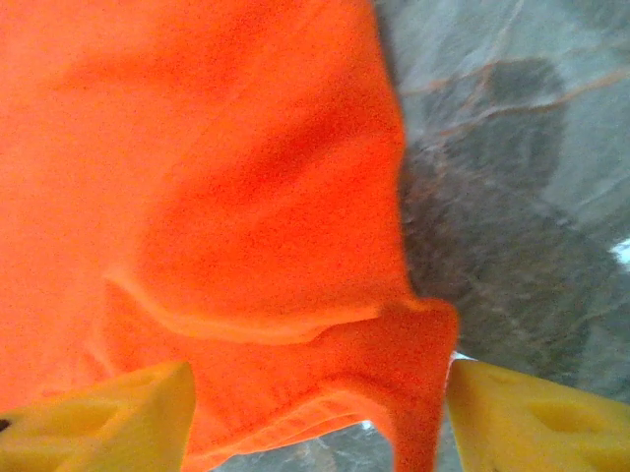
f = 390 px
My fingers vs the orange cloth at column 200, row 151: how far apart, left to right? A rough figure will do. left 34mm
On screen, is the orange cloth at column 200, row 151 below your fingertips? no
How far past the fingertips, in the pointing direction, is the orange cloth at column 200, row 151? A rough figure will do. roughly 38mm
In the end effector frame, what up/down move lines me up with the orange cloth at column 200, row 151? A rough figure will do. up 46mm
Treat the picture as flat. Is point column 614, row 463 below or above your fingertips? below
